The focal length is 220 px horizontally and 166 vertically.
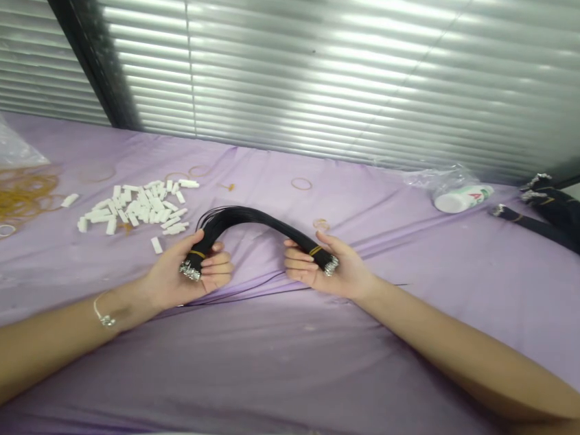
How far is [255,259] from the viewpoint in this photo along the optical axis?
1.034 feet

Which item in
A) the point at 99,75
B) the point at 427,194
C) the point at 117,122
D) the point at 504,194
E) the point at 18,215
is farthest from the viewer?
the point at 504,194

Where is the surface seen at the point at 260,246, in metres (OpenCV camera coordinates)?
(-0.047, 0.059, 0.332)

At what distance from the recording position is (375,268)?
378 millimetres

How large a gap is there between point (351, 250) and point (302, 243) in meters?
0.064

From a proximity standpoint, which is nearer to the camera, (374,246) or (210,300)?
(210,300)

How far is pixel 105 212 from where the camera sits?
0.924 feet

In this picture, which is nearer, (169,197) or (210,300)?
(210,300)

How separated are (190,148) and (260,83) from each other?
8.99 inches

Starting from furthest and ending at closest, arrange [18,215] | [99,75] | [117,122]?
[117,122] → [99,75] → [18,215]

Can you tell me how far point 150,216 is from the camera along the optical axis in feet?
0.995

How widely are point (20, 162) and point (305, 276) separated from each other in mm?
525

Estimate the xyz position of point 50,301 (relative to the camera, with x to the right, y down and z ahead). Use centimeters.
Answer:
(-28.3, 13.5, 21.0)

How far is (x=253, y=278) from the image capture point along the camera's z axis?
0.295 meters

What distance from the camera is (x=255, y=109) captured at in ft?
1.569

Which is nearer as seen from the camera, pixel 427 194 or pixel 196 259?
pixel 196 259

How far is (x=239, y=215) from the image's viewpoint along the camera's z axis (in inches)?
12.19

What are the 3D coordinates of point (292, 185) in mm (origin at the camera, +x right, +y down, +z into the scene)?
(2, -86, 444)

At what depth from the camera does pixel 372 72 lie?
399 millimetres

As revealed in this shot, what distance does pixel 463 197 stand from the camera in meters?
0.498

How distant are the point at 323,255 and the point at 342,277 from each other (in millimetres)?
43

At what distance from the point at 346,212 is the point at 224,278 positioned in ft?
0.929

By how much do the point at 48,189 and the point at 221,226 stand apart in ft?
1.011
